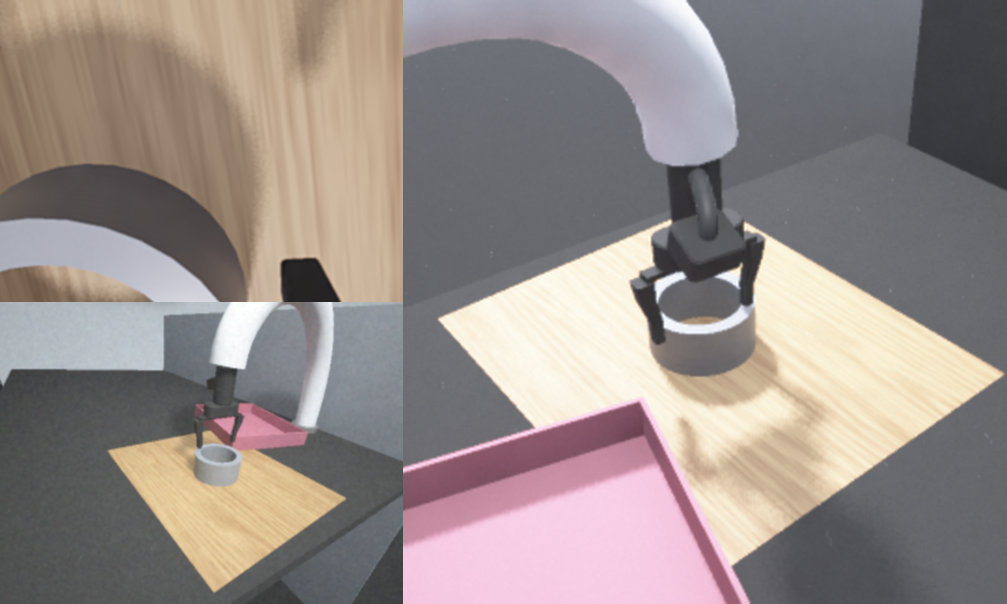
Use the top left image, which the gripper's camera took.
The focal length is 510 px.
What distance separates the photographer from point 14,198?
14.1 centimetres

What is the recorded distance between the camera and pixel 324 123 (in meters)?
0.159

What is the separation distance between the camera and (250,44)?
0.508 ft

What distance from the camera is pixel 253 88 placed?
158 millimetres

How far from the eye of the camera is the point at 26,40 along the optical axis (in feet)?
0.521

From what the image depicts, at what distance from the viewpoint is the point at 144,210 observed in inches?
5.41

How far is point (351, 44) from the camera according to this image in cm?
15.3

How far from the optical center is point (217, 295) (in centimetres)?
12.5
